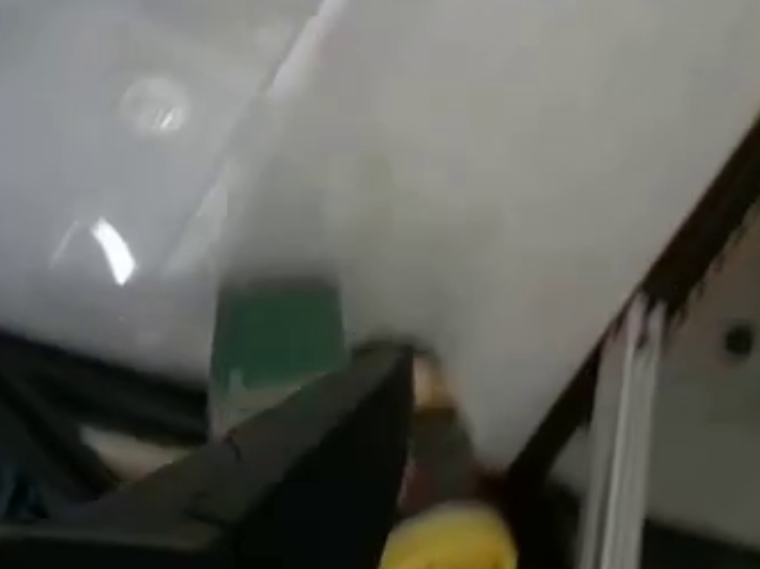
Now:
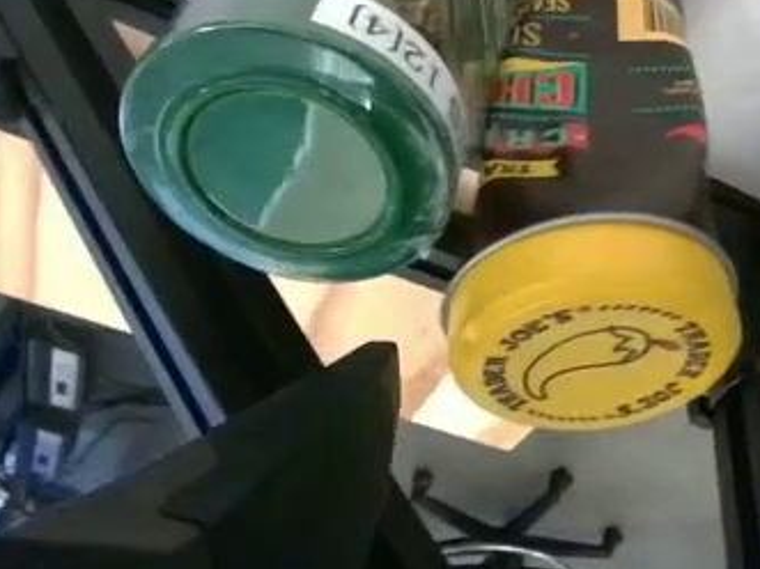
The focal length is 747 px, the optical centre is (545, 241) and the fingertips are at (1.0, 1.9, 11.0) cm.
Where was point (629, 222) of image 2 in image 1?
[447, 506]
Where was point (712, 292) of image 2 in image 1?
[496, 537]
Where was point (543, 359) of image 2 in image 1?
out of view
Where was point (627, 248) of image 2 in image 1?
[454, 526]
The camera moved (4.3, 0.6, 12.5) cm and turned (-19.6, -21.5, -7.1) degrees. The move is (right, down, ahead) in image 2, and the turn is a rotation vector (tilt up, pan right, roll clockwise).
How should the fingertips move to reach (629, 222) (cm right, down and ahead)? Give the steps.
In image 1: (447, 506)
Lens distortion: small
Without the rotation = (447, 506) rotated by (19.6, 21.5, 7.1) degrees = (716, 244)
Disparity in x = 716 - 629 = 87 px
Pixels from centre = 716 - 545 = 171 px
Depth = (focal length * move right - pixels from centre * move ahead) / disparity = (747 * 4.3 - 171 * 12.5) / 87 = (3212.1 - 2137.5) / 87 = 1074.6 / 87 = 12.4 cm
Right of the camera = (x - centre x) * depth / focal length = (629 - 545) * 12.4 / 747 = 1.4 cm
Down from the camera = (y - centre y) * depth / focal length = (222 - 241) * 12.4 / 747 = -0.3 cm
From the fingertips = (right, down, depth) - fingertips = (1.4, -0.3, 12.4) - (1.0, 1.9, 11.0) = (0.4, -2.2, 1.4) cm
Between the fingers? no
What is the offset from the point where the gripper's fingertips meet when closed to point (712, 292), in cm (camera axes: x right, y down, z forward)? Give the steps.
In image 1: (496, 537)
Lens distortion: small
Without the rotation = (496, 537) rotated by (19.6, 21.5, 7.1) degrees = (759, 281)
Disparity in x = 759 - 712 = 47 px
Pixels from centre = 759 - 545 = 214 px
Depth = (focal length * move right - pixels from centre * move ahead) / disparity = (747 * 4.3 - 214 * 12.5) / 47 = (3212.1 - 2675) / 47 = 537.1 / 47 = 11.4 cm
Right of the camera = (x - centre x) * depth / focal length = (712 - 545) * 11.4 / 747 = 2.5 cm
Down from the camera = (y - centre y) * depth / focal length = (292 - 241) * 11.4 / 747 = 0.8 cm
From the fingertips = (right, down, depth) - fingertips = (2.5, 0.8, 11.4) - (1.0, 1.9, 11.0) = (1.5, -1.1, 0.4) cm
Between the fingers? maybe
